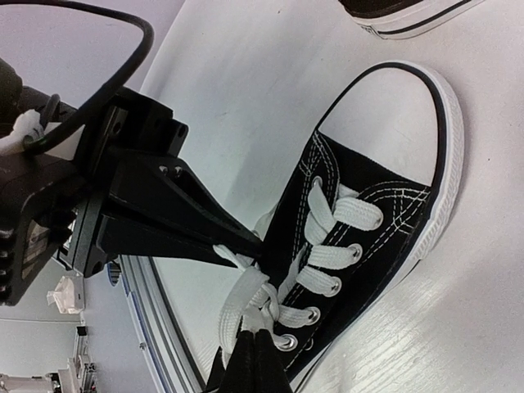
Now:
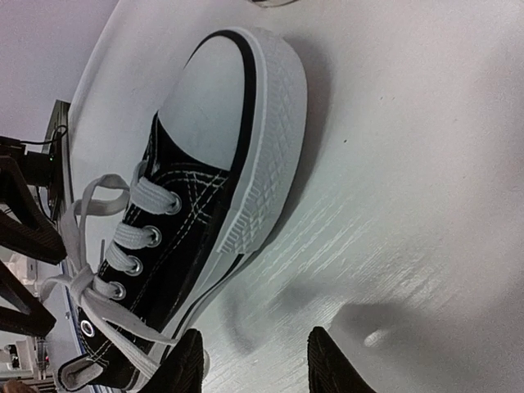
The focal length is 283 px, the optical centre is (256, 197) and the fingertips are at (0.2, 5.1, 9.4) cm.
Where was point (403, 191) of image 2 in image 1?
out of view
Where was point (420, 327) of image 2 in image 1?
out of view
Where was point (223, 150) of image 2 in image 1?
[427, 169]
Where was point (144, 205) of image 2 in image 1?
[355, 224]
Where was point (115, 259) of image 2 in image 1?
[317, 282]
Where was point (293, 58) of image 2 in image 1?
[453, 93]
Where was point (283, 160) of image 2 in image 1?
[459, 176]
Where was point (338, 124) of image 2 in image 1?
[481, 146]
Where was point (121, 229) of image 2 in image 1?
[322, 251]
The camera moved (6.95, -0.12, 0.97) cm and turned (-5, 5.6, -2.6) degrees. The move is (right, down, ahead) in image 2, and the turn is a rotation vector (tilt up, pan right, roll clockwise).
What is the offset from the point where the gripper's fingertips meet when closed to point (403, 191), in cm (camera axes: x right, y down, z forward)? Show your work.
In image 1: out of view, so can't triangulate
Depth by eye ≈ 8.8 cm
Right of the camera ≈ 5.0 cm
Down from the camera ≈ -0.2 cm
From the fingertips = (right, down, depth) − fingertips = (5.0, -0.2, 8.8) − (0.2, 5.1, 9.4) = (4.8, -5.3, -0.6) cm
Would the fingertips close on that exact spot? no
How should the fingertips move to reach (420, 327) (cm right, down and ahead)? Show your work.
In image 1: out of view, so can't triangulate
Depth by eye ≈ 7.7 cm
Right of the camera ≈ 5.5 cm
Down from the camera ≈ 4.3 cm
From the fingertips = (right, down, depth) − fingertips = (5.5, 4.3, 7.7) − (0.2, 5.1, 9.4) = (5.3, -0.8, -1.7) cm
Would the fingertips close on that exact spot? no
